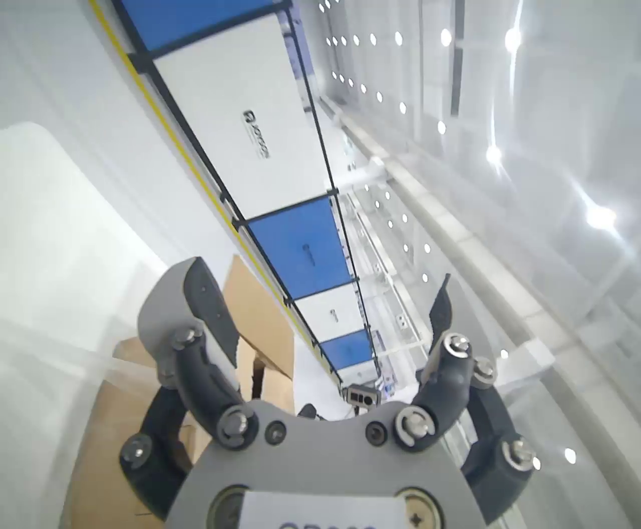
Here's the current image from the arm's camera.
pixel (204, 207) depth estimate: 2.028 meters
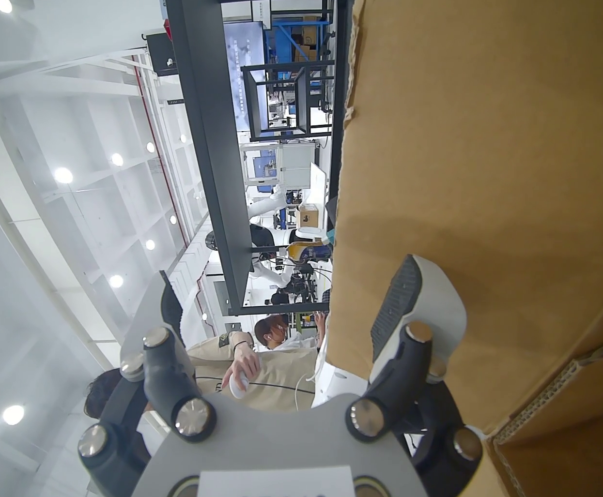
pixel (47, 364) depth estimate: 3.059 meters
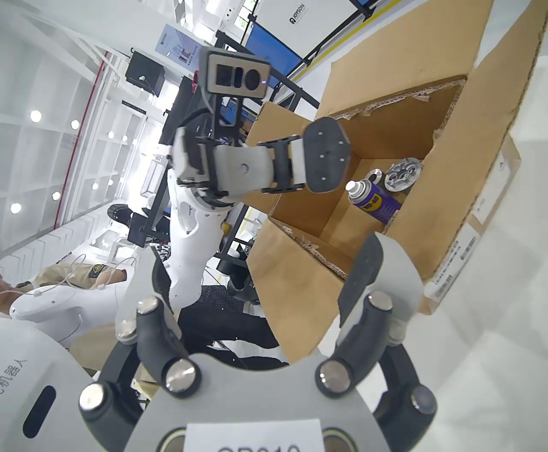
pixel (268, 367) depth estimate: 0.987 meters
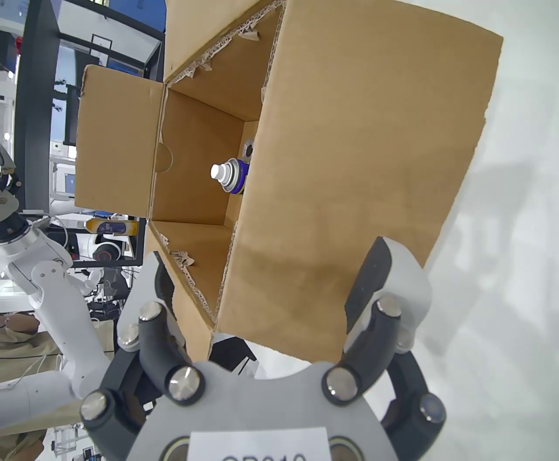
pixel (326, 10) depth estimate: 0.104 meters
